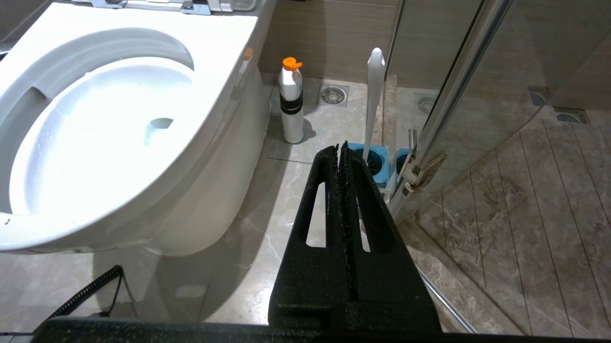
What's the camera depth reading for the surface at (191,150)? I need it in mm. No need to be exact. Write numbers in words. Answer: four hundred thirty-three millimetres
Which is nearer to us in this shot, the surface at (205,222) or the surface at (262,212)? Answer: the surface at (205,222)
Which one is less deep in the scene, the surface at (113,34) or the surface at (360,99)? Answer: the surface at (113,34)
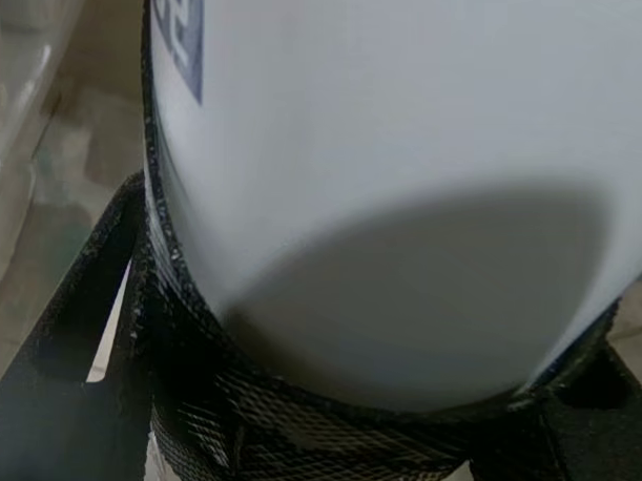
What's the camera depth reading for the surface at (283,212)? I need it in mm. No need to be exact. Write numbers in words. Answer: sixty millimetres
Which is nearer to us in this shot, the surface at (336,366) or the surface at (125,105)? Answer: the surface at (336,366)
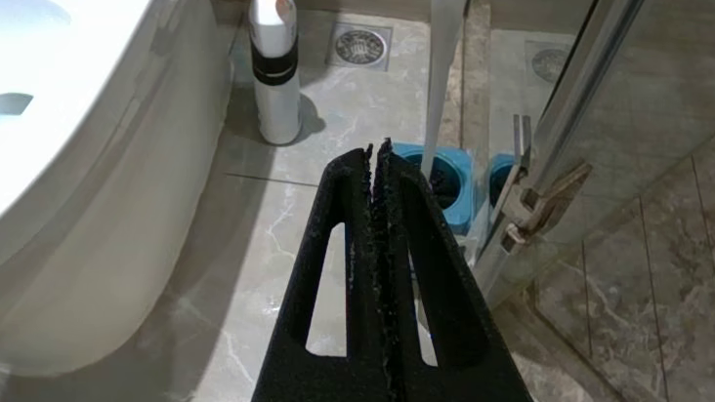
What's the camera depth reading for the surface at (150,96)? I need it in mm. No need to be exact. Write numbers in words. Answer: five hundred twenty-six millimetres
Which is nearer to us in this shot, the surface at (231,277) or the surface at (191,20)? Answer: the surface at (191,20)
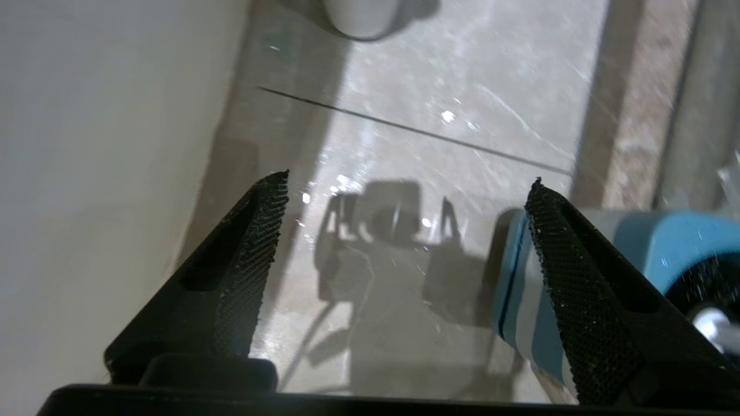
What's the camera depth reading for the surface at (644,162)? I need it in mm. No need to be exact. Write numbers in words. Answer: two hundred sixty-four millimetres
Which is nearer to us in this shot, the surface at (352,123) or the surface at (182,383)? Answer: the surface at (182,383)
